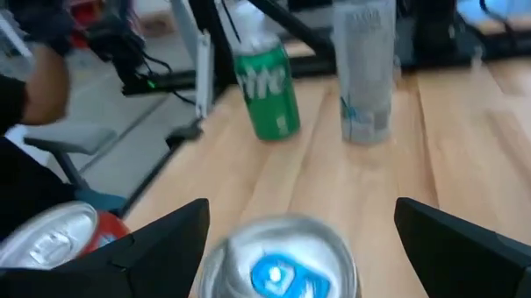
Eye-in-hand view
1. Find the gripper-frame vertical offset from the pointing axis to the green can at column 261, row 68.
Up 0.038 m
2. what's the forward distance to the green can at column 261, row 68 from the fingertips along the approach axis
0.236 m
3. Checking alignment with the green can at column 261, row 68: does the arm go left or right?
Left
